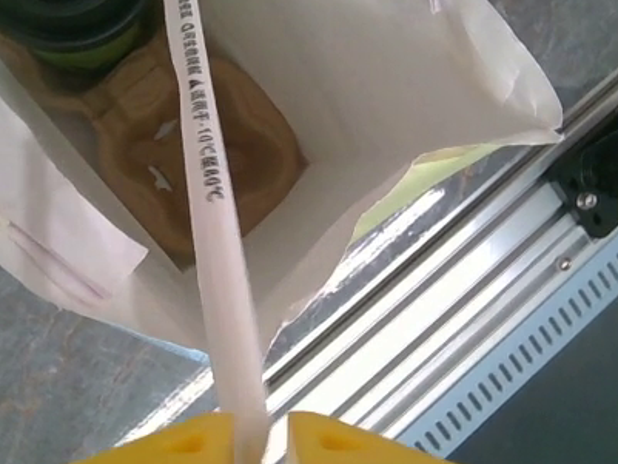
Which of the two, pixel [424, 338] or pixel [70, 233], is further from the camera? It's pixel [424, 338].
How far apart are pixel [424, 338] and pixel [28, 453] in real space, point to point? About 284 mm.
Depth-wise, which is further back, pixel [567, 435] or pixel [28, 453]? Pixel [567, 435] is the more distant one.
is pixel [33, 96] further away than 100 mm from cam yes
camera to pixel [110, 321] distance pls It's 143 mm away.
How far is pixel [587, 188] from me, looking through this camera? About 474 mm from the camera.
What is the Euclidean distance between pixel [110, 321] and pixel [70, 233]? Approximately 28 mm.
